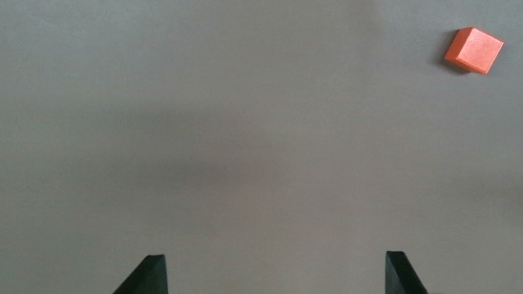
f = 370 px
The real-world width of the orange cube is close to 6.1 centimetres.
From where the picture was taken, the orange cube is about 50.3 centimetres away.
